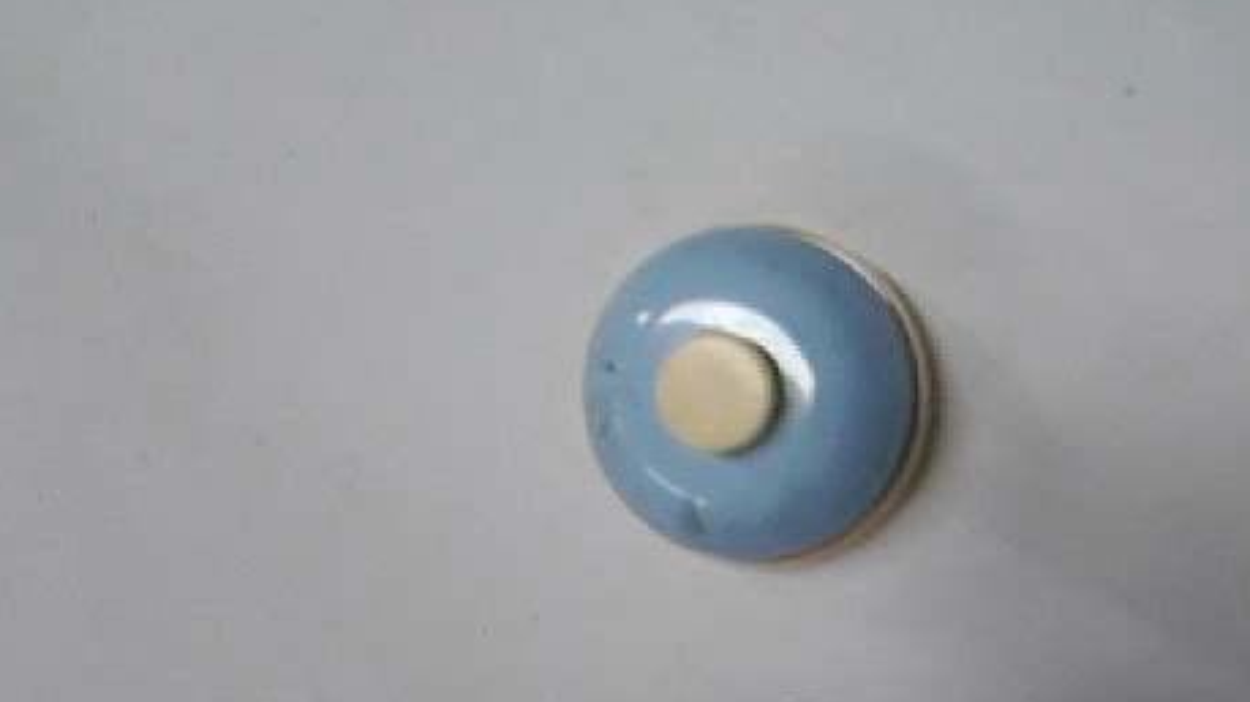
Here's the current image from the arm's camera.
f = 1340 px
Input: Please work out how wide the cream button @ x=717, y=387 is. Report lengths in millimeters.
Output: 20 mm
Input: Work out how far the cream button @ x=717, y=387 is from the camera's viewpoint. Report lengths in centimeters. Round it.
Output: 22 cm
